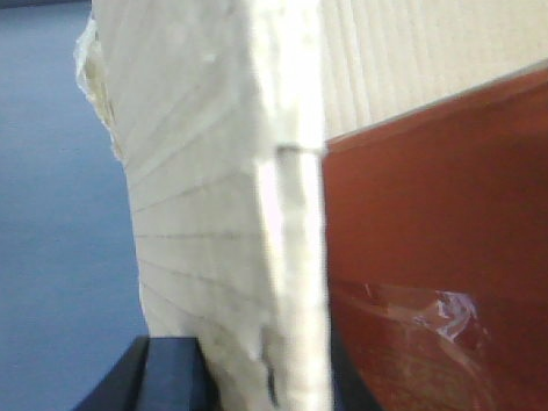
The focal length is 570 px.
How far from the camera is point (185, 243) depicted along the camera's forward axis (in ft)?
0.377

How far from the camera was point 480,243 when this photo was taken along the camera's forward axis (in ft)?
0.615

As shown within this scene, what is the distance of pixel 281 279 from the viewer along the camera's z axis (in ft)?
0.236

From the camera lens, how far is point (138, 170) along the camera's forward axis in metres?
0.160

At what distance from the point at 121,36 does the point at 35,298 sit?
17.95 inches

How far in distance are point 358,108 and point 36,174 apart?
1.405 feet

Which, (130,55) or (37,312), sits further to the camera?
(37,312)

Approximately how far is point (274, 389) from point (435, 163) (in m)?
0.120

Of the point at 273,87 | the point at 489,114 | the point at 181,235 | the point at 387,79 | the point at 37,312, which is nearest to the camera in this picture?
the point at 273,87

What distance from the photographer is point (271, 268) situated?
0.073 meters

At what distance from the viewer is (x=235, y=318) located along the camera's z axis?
85 millimetres

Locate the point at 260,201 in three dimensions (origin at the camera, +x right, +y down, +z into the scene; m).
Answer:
(-0.002, -0.001, 0.073)

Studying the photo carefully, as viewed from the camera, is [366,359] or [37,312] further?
[37,312]

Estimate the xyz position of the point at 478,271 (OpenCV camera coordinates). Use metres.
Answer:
(0.066, 0.021, 0.193)

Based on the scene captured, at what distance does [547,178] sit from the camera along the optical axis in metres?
0.156

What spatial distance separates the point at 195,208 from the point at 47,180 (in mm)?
538

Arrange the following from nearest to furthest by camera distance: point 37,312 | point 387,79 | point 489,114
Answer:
point 489,114 < point 387,79 < point 37,312

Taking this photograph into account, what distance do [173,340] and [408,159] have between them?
0.112 m

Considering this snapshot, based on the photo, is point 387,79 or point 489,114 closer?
point 489,114

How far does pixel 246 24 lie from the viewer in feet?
0.226

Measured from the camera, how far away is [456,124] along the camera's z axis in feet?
0.540

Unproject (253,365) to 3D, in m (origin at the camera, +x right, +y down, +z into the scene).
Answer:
(-0.003, 0.022, 0.079)

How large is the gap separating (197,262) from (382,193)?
0.375 ft
